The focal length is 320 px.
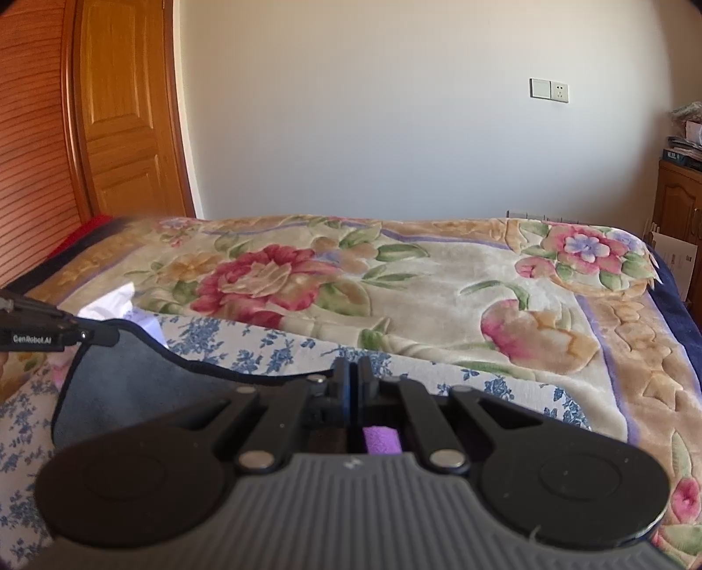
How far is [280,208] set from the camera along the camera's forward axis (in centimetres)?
166.4

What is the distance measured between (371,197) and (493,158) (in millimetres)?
584

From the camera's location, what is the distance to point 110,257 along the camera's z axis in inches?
25.83

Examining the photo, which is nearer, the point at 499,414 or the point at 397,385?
the point at 499,414

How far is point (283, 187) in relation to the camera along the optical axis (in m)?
1.595

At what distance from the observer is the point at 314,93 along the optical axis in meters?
1.303

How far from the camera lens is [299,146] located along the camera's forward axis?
1.457m

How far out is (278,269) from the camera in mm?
597

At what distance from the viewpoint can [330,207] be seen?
156.5 centimetres

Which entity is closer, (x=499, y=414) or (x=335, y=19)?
(x=499, y=414)

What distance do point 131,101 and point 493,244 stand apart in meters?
1.791

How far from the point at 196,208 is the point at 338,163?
3.190 ft

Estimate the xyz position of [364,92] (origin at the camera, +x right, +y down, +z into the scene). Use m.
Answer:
(0.049, -0.852, 1.234)

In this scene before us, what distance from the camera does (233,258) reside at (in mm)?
659

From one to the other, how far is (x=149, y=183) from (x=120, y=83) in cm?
60.7

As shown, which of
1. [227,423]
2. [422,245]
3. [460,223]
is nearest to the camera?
[227,423]

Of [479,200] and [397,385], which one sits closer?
[397,385]

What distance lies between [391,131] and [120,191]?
1.344m

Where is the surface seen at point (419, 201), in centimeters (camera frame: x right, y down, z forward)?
(29.6, -38.8, 140.0)

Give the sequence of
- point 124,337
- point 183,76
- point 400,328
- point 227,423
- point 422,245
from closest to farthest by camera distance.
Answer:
1. point 227,423
2. point 124,337
3. point 400,328
4. point 422,245
5. point 183,76

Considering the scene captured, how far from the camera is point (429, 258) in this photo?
0.568 meters

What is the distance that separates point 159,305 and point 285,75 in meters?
1.324

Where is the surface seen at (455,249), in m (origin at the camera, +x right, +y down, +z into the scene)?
(0.187, -0.070, 0.576)
